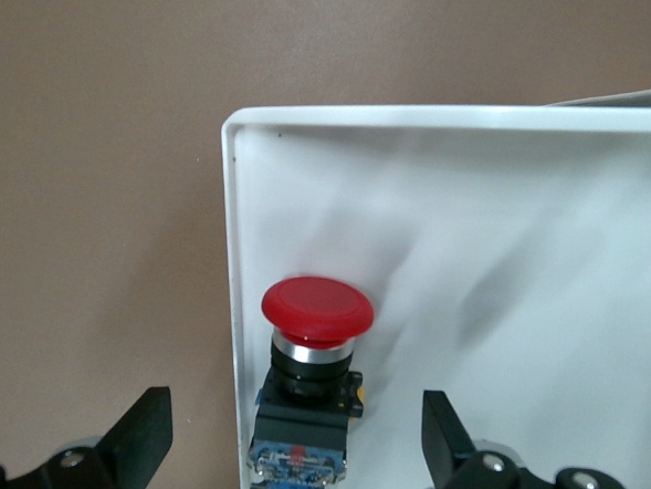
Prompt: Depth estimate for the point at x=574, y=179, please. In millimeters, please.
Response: 152 mm

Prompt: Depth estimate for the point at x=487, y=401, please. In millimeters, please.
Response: 193 mm

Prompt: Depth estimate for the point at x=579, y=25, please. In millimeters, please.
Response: 264 mm

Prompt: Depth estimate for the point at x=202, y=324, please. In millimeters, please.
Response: 334 mm

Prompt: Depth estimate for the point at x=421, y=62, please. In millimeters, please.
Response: 275 mm

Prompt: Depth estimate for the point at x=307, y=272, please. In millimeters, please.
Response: 180 mm

